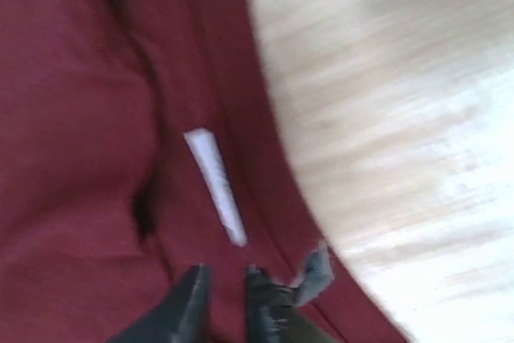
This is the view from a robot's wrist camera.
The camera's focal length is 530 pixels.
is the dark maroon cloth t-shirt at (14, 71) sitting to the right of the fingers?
No
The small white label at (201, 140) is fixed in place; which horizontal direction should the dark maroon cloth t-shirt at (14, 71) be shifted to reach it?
right
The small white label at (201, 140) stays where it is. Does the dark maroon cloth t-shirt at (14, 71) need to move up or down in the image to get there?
down
